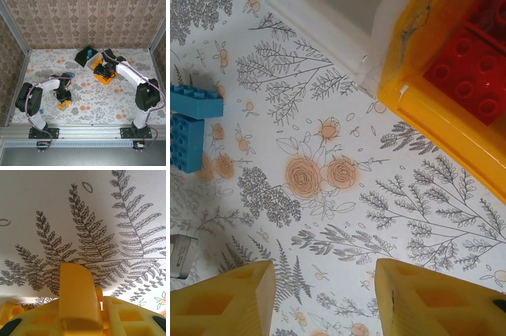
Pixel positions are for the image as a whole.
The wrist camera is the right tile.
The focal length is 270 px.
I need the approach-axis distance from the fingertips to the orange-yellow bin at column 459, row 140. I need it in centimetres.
Something like 7.0 centimetres.
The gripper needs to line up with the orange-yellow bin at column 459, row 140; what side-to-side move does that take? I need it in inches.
Should be 2.9 inches right.
